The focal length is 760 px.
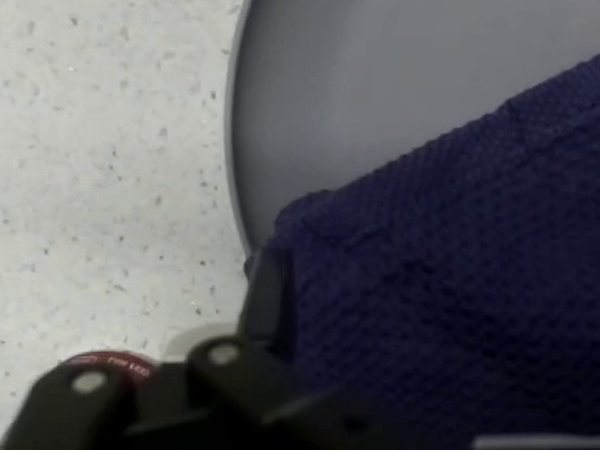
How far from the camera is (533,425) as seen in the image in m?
0.22

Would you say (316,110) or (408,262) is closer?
(408,262)

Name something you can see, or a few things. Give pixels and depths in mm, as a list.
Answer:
- cloth (568,188): 240 mm

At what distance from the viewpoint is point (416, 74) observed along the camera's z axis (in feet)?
0.79

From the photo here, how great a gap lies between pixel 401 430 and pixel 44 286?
0.715 feet

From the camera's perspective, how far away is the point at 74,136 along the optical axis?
0.26 metres

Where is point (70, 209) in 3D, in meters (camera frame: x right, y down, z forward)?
(-0.079, -0.006, 0.271)

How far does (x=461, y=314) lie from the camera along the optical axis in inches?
8.57

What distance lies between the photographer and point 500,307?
216 mm

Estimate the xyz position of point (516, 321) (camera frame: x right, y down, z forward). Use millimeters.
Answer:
(62, 27, 214)

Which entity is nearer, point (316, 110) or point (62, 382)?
point (62, 382)

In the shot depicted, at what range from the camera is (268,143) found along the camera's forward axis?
0.25 meters

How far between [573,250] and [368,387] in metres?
0.07

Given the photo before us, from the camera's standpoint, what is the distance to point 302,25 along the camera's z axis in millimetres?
234

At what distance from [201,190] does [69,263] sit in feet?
0.18

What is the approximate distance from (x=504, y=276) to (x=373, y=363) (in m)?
0.05

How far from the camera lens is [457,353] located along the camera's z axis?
0.22 meters

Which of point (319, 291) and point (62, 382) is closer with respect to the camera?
point (62, 382)
